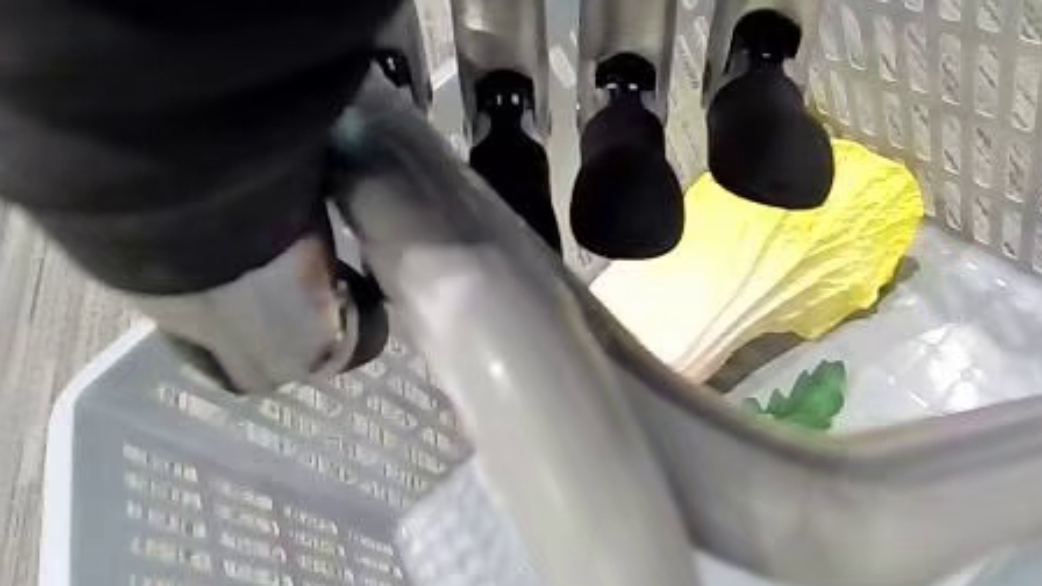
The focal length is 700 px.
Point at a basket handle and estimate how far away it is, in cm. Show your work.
Pixel: (475, 287)
Edge pixels: (471, 437), (611, 369)
Size in the image = √((611 - 471)² + (437 - 369)²) = 156 px
Actual size ≈ 1.7 cm
Distance from the camera = focal length × actual size / size in the image = 700 × 1.7 / 156 = 7.6 cm
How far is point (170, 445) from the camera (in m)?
0.278
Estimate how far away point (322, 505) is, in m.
0.327
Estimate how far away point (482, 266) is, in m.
0.080
